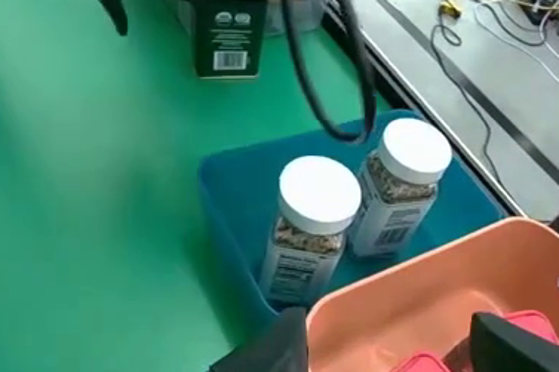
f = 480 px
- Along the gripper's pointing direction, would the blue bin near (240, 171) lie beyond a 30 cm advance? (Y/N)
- N
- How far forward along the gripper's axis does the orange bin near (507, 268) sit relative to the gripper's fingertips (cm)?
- about 23.0 cm
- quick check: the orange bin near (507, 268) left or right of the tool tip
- right
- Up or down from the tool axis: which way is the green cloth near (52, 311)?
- down
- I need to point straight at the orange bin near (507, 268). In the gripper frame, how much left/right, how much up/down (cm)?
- 10.5 cm right, 8.4 cm down
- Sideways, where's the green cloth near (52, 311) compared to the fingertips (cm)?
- 19.4 cm left
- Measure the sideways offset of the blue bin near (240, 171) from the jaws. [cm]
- 8.5 cm left
